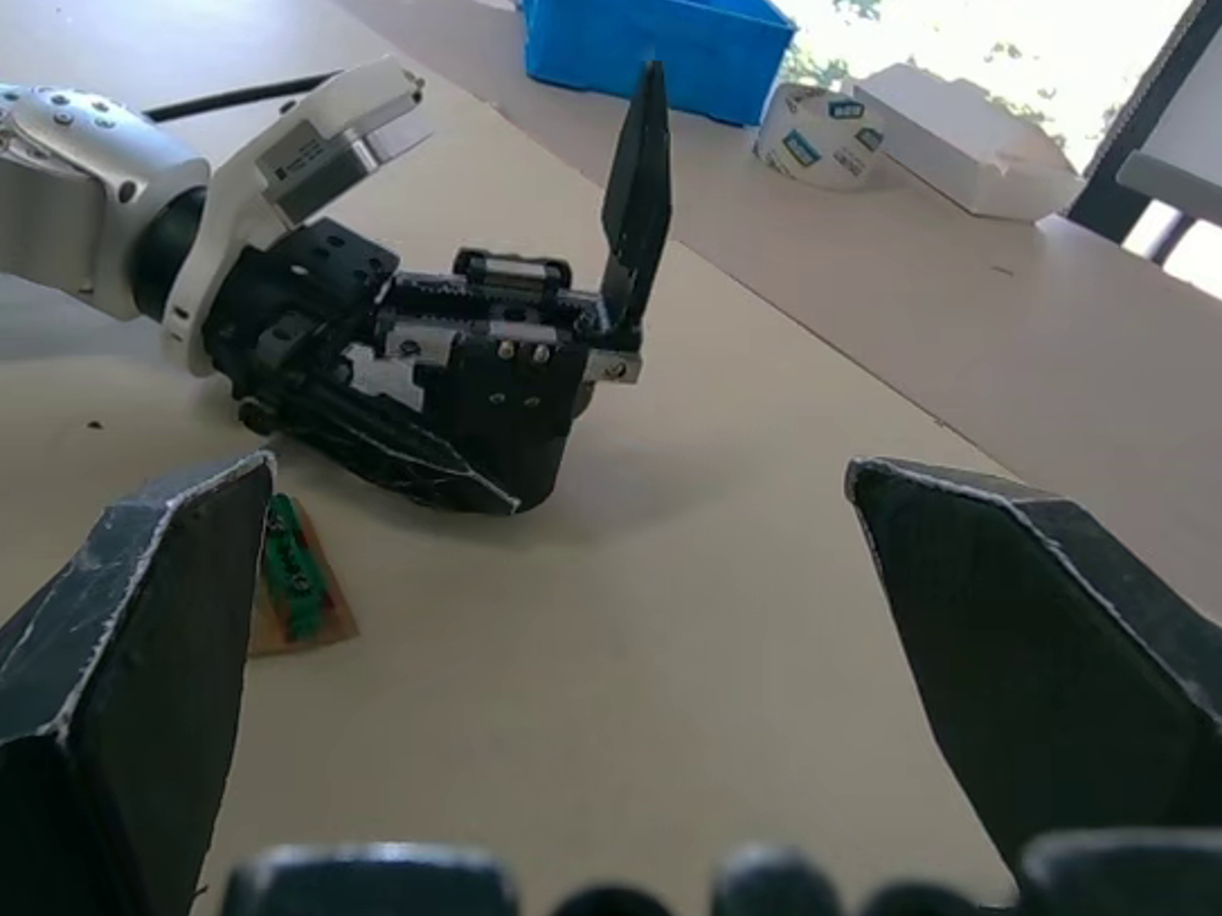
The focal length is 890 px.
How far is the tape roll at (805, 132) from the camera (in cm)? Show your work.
Physical size ≈ 8.0 cm
Endpoints: (764, 121), (878, 154)
Size in pixels = √((878 - 764)² + (154 - 121)²) = 119 px
Distance from the camera = focal length × physical size / size in pixels = 890 × 8.0 / 119 = 59.8 cm
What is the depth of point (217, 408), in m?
0.291
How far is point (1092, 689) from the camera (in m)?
0.065
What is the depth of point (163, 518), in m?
0.074
